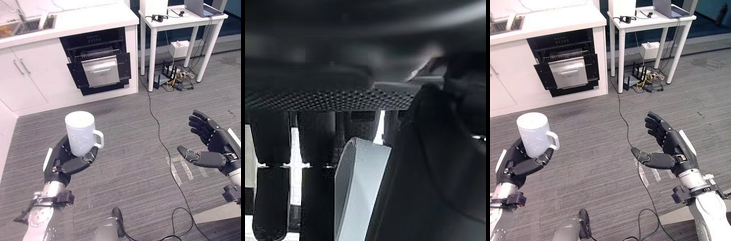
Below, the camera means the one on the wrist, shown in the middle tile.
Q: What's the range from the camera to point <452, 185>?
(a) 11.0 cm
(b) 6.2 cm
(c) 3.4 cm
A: (b)
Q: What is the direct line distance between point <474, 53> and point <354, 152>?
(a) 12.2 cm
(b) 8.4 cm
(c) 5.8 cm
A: (b)
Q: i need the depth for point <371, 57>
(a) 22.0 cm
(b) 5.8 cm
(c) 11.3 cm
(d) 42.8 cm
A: (b)
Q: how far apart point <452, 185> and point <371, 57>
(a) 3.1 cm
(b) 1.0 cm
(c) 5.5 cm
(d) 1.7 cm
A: (a)
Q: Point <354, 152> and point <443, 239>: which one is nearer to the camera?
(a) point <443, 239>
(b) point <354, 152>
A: (a)
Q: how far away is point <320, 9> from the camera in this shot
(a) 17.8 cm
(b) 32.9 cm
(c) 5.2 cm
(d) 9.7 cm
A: (c)
